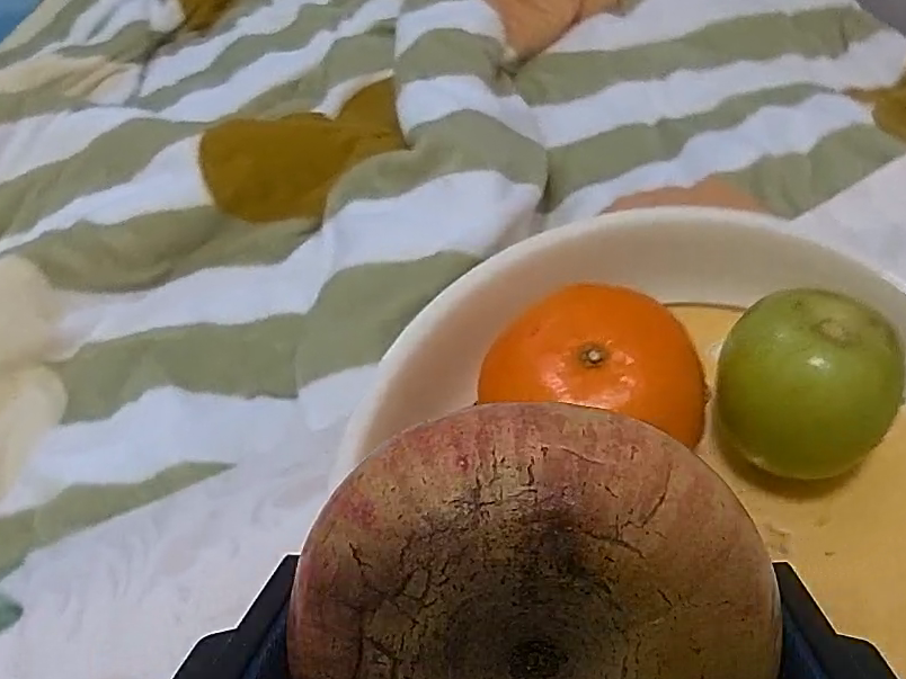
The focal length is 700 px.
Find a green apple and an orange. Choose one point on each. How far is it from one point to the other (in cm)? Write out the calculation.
Green apple: pixel (810, 386), depth ~ 15.7 cm
Orange: pixel (597, 346), depth ~ 16.1 cm
Gap in the image plane ~ 5.2 cm
Depth gap = 16.1 - 15.7 = 0.4 cm
Total distance = sqrt(gap in the image plane**2 + depth gap**2) = sqrt(5.2**2 + 0.4**2) = 5.2 cm
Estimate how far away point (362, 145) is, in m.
0.50
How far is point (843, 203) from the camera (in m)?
0.29
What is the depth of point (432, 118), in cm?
47.8
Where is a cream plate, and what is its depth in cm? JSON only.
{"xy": [678, 255], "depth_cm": 21.2}
